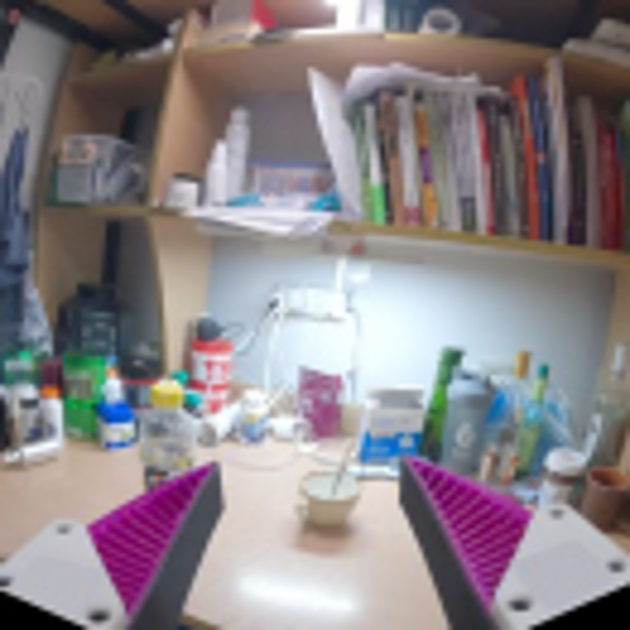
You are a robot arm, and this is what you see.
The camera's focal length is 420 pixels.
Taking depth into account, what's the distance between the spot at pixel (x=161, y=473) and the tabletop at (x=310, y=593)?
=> Straight-line distance, the spot at pixel (x=161, y=473) to the tabletop at (x=310, y=593): 23.5 cm.
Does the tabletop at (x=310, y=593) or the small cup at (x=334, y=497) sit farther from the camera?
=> Of the pair the tabletop at (x=310, y=593) and the small cup at (x=334, y=497), the one farther out is the small cup.
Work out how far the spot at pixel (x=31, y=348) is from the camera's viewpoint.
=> The z-distance from the camera to the spot at pixel (x=31, y=348) is 79.8 cm.
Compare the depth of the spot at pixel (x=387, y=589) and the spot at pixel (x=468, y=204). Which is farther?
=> Comparing how far the spot at pixel (x=387, y=589) and the spot at pixel (x=468, y=204) are from the camera, the farther is the spot at pixel (x=468, y=204).
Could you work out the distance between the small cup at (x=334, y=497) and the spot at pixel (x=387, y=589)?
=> The small cup at (x=334, y=497) and the spot at pixel (x=387, y=589) are 20.1 cm apart.
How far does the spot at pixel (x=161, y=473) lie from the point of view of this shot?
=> The spot at pixel (x=161, y=473) lies at roughly 45.2 cm from the camera.
